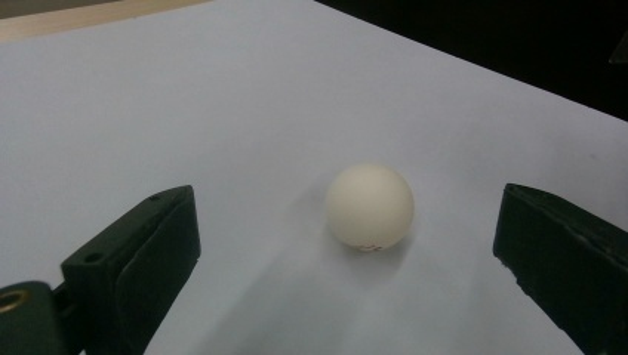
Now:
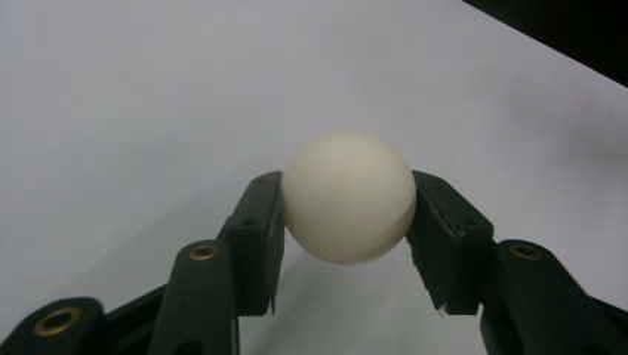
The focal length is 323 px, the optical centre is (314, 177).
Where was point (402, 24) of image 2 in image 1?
[325, 76]
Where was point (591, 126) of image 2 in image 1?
[573, 176]
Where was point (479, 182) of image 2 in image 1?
[411, 310]
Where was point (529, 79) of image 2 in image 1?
[487, 122]
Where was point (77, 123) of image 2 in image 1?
out of view
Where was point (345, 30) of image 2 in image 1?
[248, 96]
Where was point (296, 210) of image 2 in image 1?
moved
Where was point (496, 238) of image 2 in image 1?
out of view
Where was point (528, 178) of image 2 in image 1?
[488, 284]
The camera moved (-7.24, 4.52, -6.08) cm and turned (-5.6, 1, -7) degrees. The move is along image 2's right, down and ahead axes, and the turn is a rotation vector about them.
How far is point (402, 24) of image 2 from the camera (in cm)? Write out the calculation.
In image 1: (325, 76)
Lens distortion: small
With the camera's turn undone = (325, 76) rotated by (5.6, -1, 7) degrees = (334, 42)
Shift in x = 334 - 402 = -68 px
Pixels from centre = 334 - 314 = 20 px
Depth = (focal length × move right - pixels from centre × move ahead) / shift = (323 × (-7.24) - 20 × (-6.08)) / (-68) = (-2338.52 - (-121.6)) / (-68) = -2216.92 / (-68) = 32.6 cm
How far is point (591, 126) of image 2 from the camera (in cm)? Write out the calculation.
In image 1: (573, 176)
Lens distortion: small
With the camera's turn undone = (573, 176) rotated by (5.6, -1, 7) degrees = (564, 176)
Shift in y = 176 - 126 = 50 px
Pixels from centre = 176 - 177 = -1 px
Depth = (focal length × move down - pixels from centre × move ahead) / shift = (323 × 4.52 - (-1) × (-6.08)) / 50 = (1459.96 - 6.08) / 50 = 1453.88 / 50 = 29.1 cm
